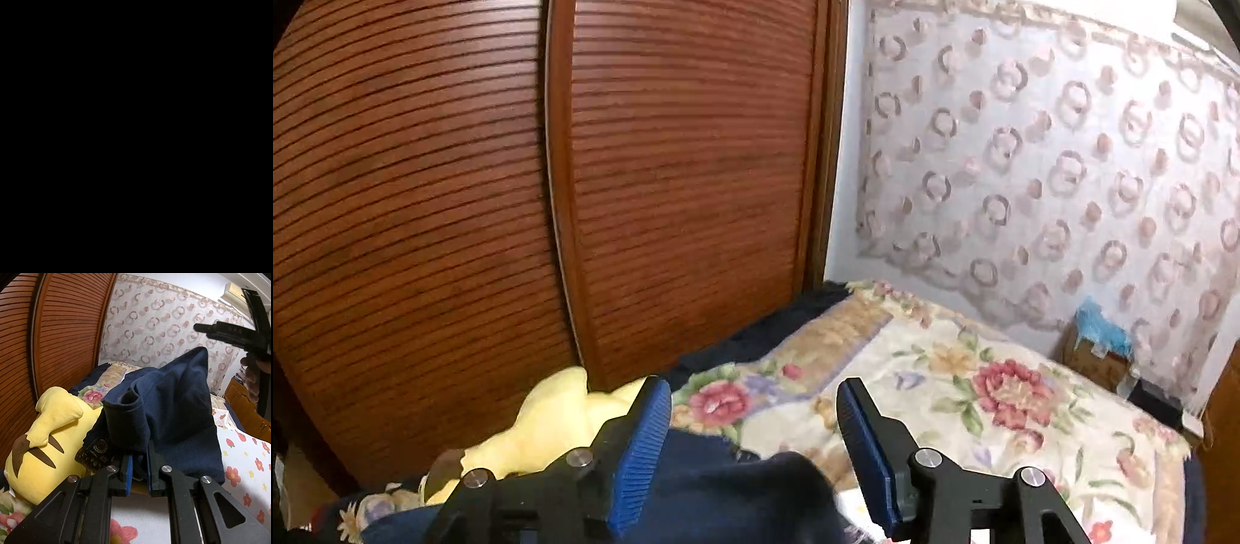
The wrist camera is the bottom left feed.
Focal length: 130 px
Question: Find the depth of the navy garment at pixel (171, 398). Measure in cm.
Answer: 13.7 cm.

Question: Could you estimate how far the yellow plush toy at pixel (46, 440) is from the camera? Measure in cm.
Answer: The depth is 25.2 cm.

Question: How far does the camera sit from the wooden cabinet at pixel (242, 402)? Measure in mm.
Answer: 1456 mm from the camera.

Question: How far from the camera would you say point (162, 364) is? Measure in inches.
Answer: Depth: 75.5 in.

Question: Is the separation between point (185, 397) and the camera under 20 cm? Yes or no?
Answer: yes

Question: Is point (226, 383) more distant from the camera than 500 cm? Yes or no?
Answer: no

